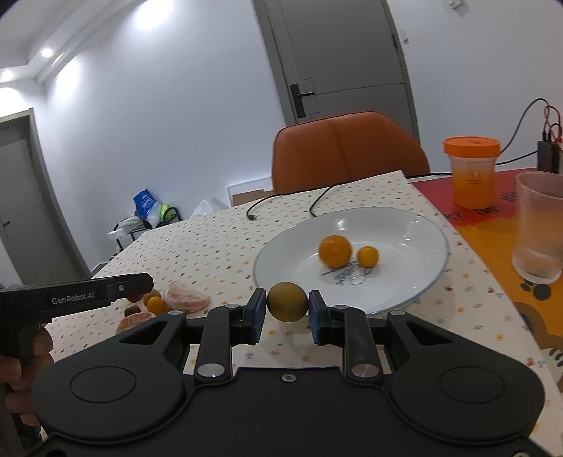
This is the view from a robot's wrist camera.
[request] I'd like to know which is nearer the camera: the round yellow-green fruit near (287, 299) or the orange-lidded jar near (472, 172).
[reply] the round yellow-green fruit
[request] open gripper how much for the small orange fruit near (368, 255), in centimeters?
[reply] approximately 2.5 centimeters
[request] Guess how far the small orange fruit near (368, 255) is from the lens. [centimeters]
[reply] approximately 27.8 centimeters
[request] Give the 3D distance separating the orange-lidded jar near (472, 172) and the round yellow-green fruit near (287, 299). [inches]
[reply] approximately 14.3 inches
